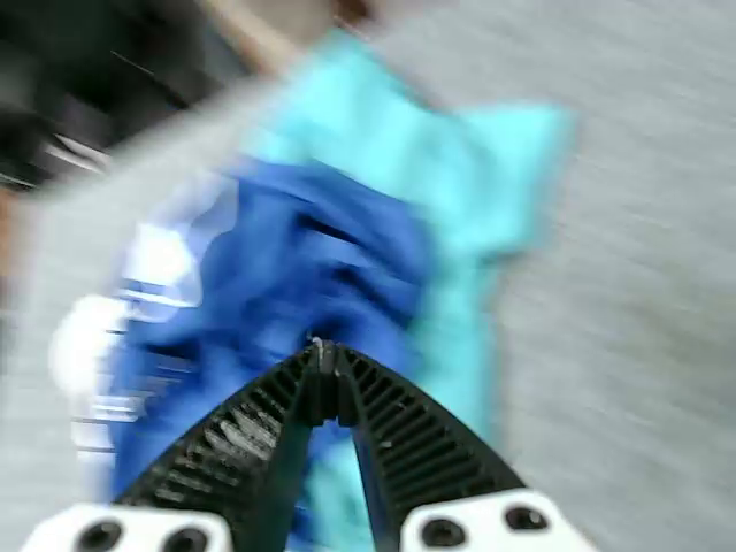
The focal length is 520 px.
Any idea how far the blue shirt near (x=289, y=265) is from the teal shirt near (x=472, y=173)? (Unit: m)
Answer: 0.134
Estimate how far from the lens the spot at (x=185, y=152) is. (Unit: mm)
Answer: 561
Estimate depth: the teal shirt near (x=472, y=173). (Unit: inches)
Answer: 13.4
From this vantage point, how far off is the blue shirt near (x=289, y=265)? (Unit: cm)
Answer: 31.3
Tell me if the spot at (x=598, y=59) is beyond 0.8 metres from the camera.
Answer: No
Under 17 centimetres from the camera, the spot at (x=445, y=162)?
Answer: No
